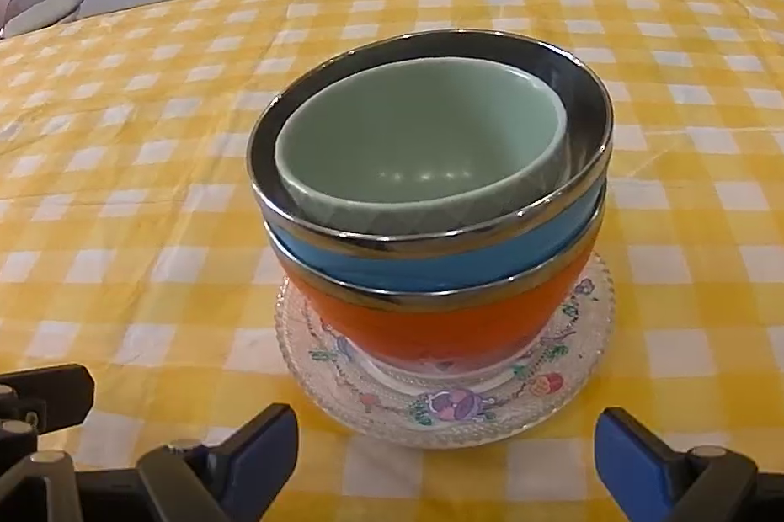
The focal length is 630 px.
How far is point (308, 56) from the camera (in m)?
0.489
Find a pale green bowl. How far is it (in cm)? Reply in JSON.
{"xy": [427, 142], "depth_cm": 23.9}
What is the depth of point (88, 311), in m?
0.305
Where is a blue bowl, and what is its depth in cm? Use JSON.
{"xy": [521, 253], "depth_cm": 18.3}
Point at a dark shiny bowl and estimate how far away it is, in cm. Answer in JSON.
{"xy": [586, 101], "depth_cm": 20.5}
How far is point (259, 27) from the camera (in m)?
0.541
